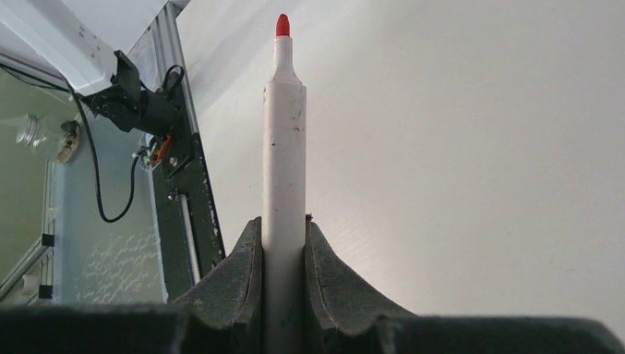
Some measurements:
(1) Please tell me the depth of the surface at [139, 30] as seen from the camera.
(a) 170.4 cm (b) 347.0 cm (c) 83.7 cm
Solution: (c) 83.7 cm
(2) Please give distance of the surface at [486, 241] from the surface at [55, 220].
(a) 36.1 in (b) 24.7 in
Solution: (a) 36.1 in
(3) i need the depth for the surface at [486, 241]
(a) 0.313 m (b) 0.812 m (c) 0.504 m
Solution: (a) 0.313 m
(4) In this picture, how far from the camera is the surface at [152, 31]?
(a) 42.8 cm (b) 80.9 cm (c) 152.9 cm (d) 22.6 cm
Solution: (b) 80.9 cm
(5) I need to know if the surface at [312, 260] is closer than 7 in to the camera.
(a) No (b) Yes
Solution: (b) Yes
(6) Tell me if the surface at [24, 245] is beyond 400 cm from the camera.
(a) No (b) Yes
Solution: (a) No
